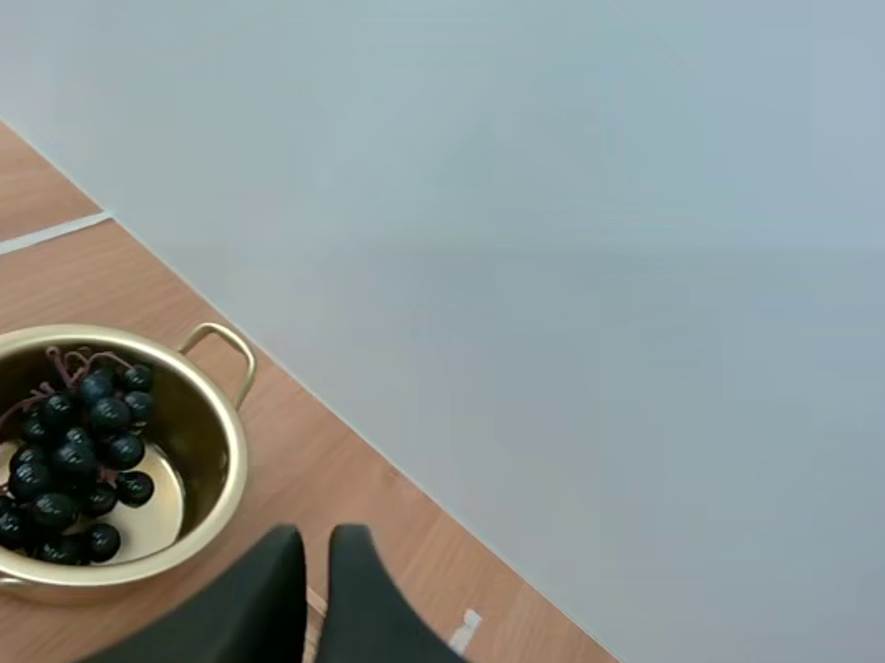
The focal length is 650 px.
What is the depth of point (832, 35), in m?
0.272
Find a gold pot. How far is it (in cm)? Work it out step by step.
Location: (194, 435)
Opposite edges: (55, 325), (58, 602)
Span in pixels = sqrt((58 - 55)**2 + (602 - 325)**2) = 277 px
Actual span ~ 15.3 cm
Distance from the camera = focal length * actual span / span in pixels = 650 * 15.3 / 277 = 35.9 cm
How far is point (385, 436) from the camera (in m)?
0.511
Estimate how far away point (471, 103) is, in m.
0.363
